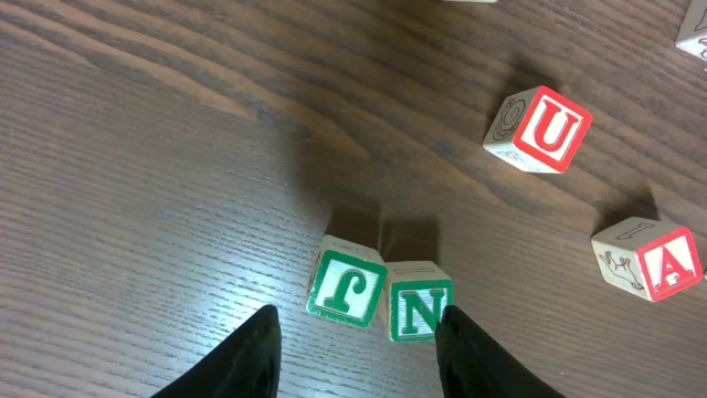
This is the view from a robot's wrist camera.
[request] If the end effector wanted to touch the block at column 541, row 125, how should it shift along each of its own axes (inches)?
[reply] It's 3.3 inches right, 1.2 inches up and 3.5 inches forward.
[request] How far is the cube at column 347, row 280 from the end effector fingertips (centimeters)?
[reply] Distance is 6.2 centimeters.
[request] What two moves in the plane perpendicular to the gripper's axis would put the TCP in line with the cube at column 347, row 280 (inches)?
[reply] Aligning the claw with the cube at column 347, row 280 in the gripper's frame takes 0.1 inches left and 1.1 inches down.
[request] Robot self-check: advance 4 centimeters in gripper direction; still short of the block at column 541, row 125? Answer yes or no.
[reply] yes
